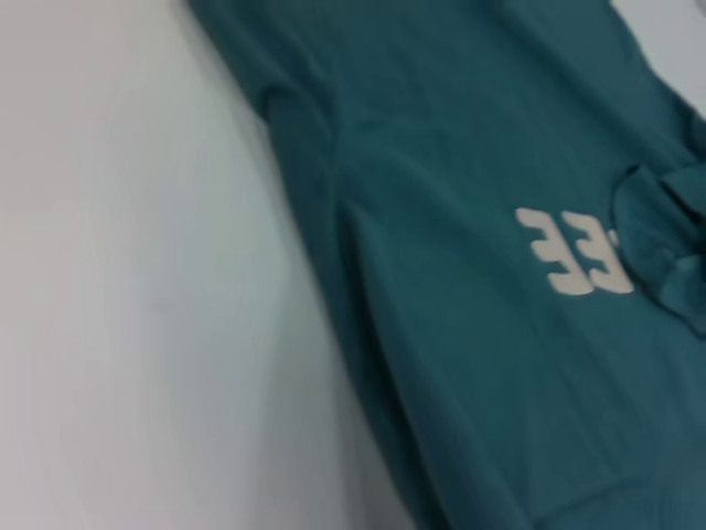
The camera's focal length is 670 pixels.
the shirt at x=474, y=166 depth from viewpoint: 363 millimeters
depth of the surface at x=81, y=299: 206 millimeters
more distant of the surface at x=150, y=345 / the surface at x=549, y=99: The surface at x=549, y=99
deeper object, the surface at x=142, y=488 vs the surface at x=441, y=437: The surface at x=441, y=437
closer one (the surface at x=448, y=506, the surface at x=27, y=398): The surface at x=27, y=398
